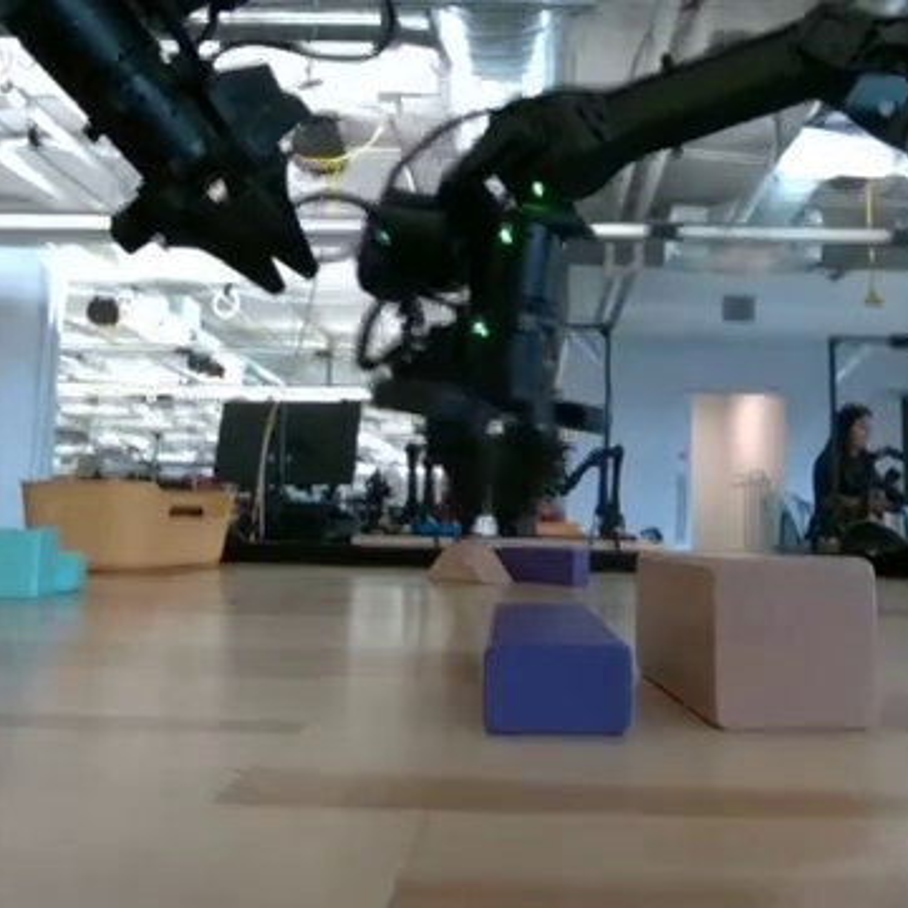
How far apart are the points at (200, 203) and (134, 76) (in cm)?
9.3
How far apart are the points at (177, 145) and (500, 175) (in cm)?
19.0
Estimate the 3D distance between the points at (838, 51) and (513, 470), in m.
0.317
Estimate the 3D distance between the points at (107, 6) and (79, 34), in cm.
2.4
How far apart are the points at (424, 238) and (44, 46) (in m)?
0.230
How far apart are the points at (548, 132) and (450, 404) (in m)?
0.186
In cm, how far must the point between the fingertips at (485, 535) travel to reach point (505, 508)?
2.7
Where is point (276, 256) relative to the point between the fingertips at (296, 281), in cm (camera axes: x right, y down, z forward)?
-0.3, -0.8, -3.7
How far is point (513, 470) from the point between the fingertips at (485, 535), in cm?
5.0
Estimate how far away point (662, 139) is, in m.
0.509
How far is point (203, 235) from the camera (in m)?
0.537
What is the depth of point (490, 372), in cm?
51.4
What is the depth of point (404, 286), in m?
0.549
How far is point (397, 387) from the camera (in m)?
0.469
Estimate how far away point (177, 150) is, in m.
0.480
